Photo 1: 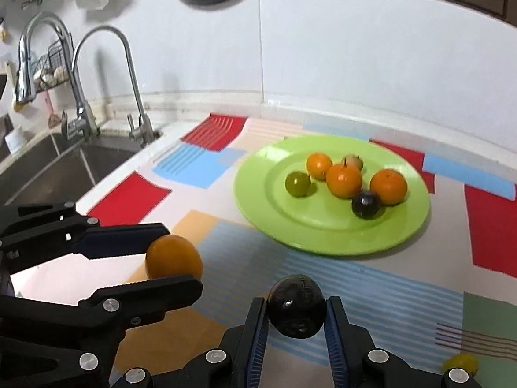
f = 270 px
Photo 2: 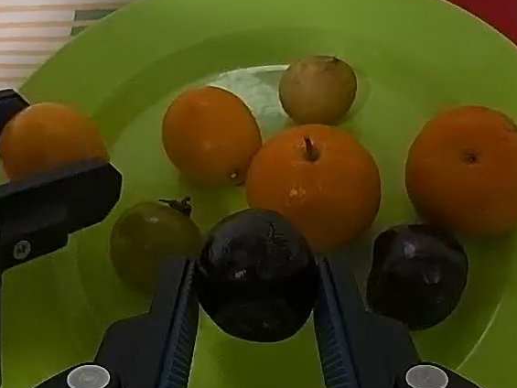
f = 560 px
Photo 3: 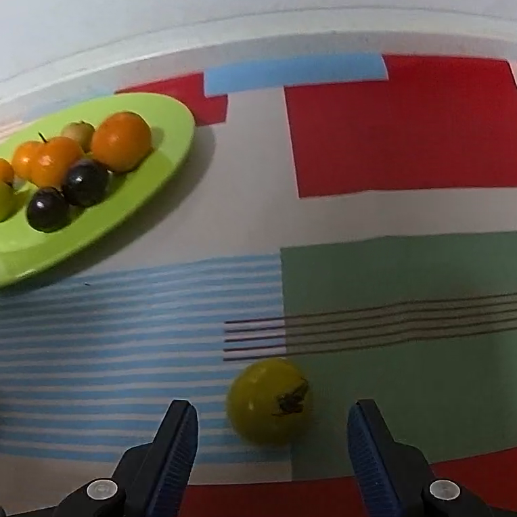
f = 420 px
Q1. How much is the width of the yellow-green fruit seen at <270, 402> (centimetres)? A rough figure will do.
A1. 3 centimeters

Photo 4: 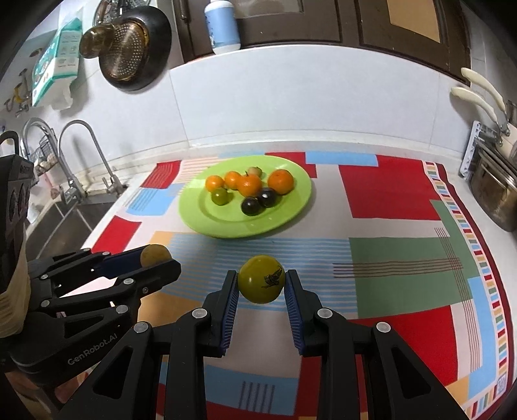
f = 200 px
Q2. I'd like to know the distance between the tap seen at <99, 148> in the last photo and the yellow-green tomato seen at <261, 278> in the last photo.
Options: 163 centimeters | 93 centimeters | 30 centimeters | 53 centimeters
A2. 53 centimeters

